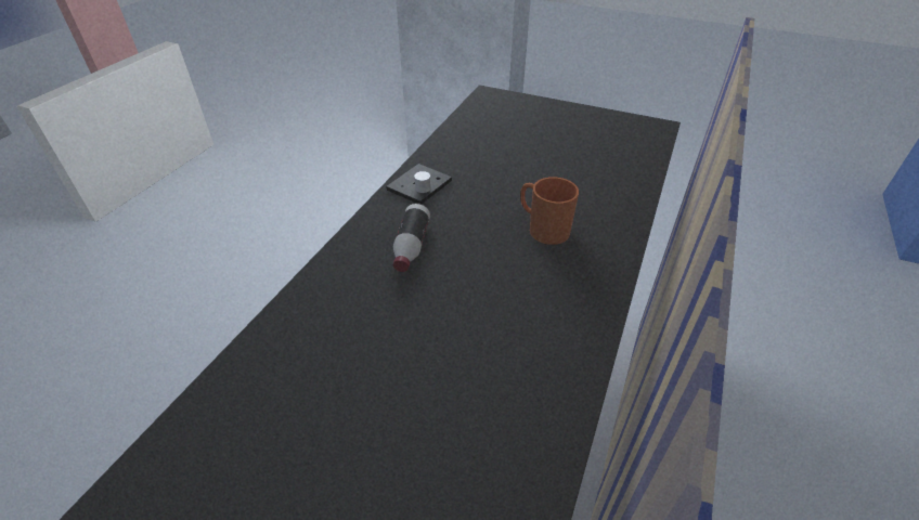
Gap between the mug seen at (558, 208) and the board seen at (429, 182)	20.2 cm
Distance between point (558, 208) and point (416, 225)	28.0 cm
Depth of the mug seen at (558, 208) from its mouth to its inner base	10.0 cm
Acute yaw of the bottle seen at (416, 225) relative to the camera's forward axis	8°
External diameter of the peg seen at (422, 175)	3.5 cm
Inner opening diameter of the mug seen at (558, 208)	8.2 cm
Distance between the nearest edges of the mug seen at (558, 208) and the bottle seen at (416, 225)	19.5 cm
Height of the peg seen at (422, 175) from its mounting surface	3.4 cm
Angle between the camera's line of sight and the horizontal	42°
